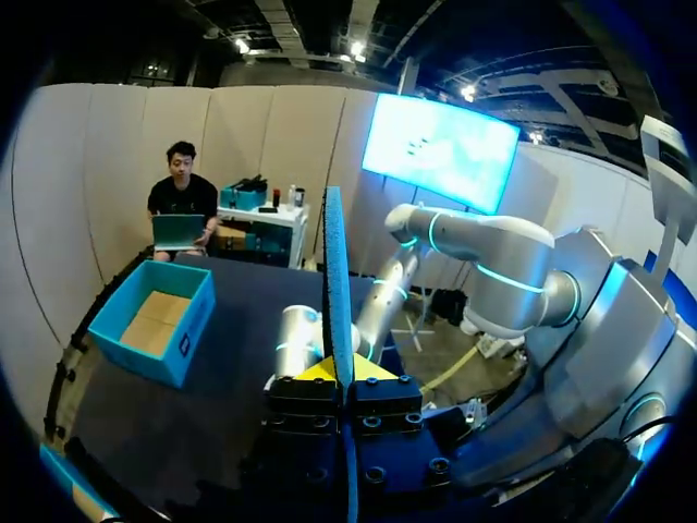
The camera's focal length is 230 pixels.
Q: Let me know the depth of the point at (430, 202).
Options: 2.9 metres | 1.9 metres | 4.5 metres
A: 1.9 metres
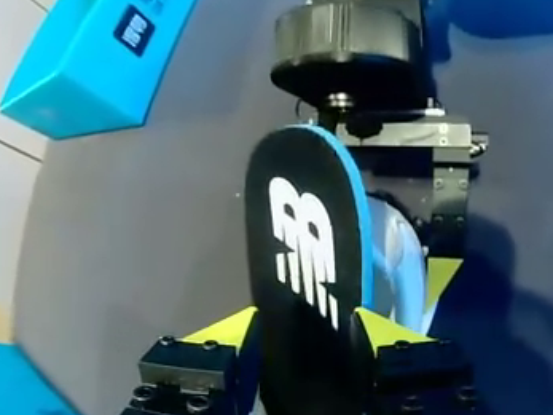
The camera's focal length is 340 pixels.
Q: Let me know the depth of the point at (61, 203).
Options: 0.3 metres | 0.5 metres | 0.8 metres
A: 0.5 metres
